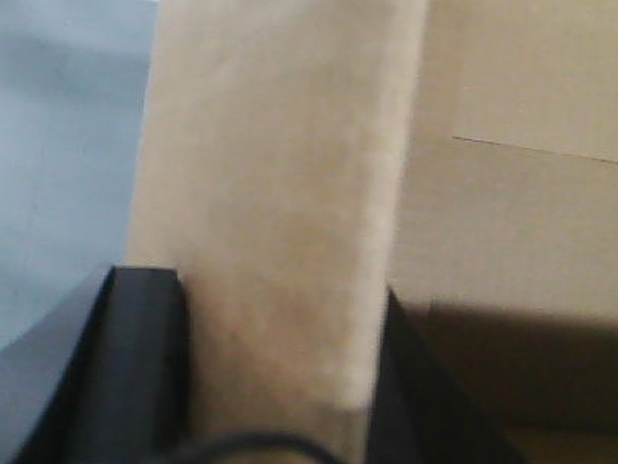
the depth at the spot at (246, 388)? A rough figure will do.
3 in.
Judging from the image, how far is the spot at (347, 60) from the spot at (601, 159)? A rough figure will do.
13 in.
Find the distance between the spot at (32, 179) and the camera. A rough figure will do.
50 in.
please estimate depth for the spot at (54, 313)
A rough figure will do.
4 in.
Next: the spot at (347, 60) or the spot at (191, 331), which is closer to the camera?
The spot at (347, 60).
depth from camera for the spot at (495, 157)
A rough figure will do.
14 in.
